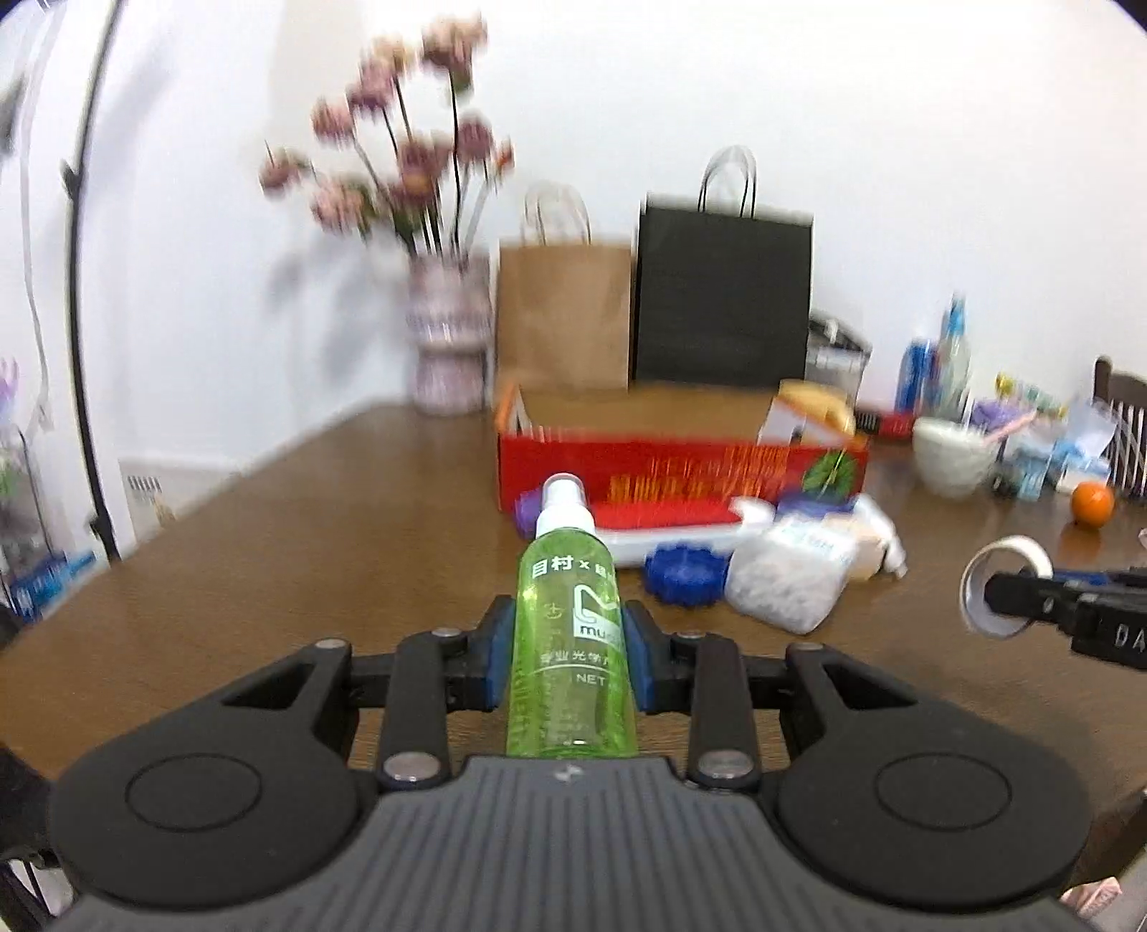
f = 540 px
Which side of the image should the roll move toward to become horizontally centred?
left

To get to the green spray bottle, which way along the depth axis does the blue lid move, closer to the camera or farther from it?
closer

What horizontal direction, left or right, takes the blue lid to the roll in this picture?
right

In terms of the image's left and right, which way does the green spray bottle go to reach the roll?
right

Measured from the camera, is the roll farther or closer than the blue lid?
closer

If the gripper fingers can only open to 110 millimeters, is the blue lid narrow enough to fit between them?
Yes.

